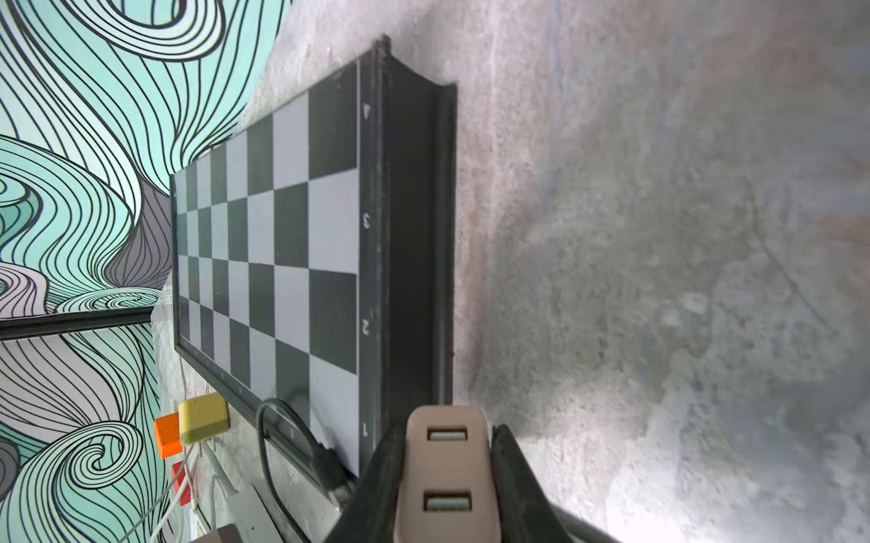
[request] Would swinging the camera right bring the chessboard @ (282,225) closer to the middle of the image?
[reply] no
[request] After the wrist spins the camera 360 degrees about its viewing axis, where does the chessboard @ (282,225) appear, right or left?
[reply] left
